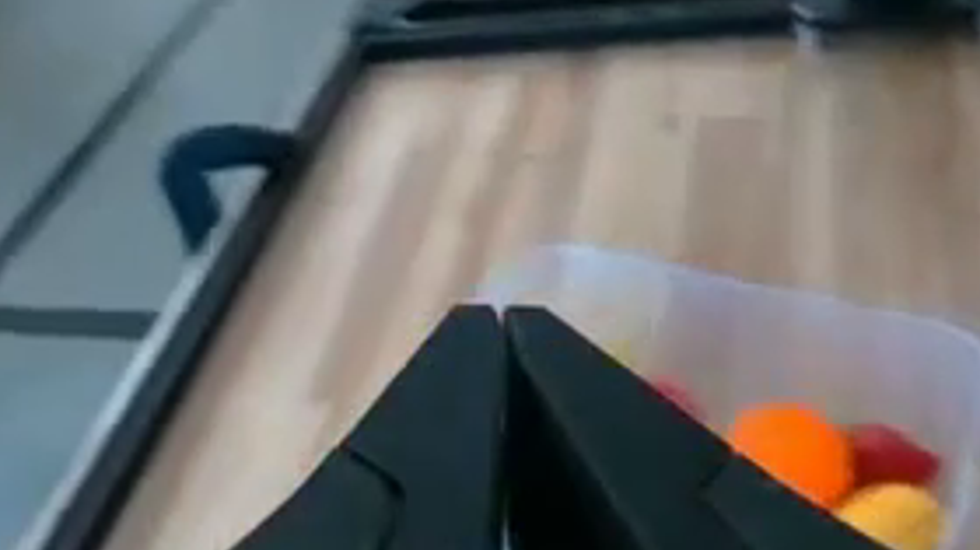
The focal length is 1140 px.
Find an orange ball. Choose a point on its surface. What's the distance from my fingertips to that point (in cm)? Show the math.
Where the fingertips would meet: pixel (520, 366), depth ≈ 11.0 cm
Orange ball: pixel (782, 436), depth ≈ 42.2 cm
Ahead = object depth - fingertip depth = 42.2 - 11.0 = 31.2 cm
Right of the fingertips ≈ 12.7 cm
Down from the fingertips ≈ 8.1 cm
Total distance = sqrt(ahead^2 + right^2 + down^2) = sqrt(31.2^2 + 12.7^2 + 8.1^2) = 34.6 cm
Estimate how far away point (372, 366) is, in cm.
57.6
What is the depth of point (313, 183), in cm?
72.2
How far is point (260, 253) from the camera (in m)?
0.674
